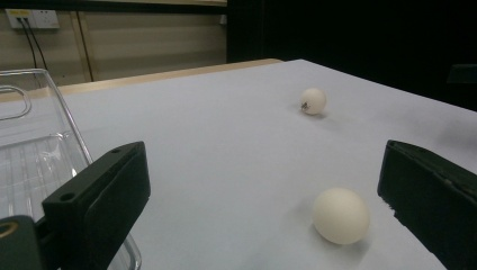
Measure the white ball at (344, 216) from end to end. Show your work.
Actual span ~ 3.8 cm
Endpoints: (313, 216), (369, 216)
Apparent span = 369 - 313 = 56 px
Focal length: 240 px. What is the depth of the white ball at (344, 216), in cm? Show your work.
Depth = focal length * actual span / apparent span = 240 * 3.8 / 56 = 16.3 cm
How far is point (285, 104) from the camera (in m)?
0.404
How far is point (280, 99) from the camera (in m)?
0.418
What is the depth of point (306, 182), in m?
0.239
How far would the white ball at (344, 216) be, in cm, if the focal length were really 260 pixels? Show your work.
Depth = focal length * actual span / apparent span = 260 * 3.8 / 56 = 17.6 cm
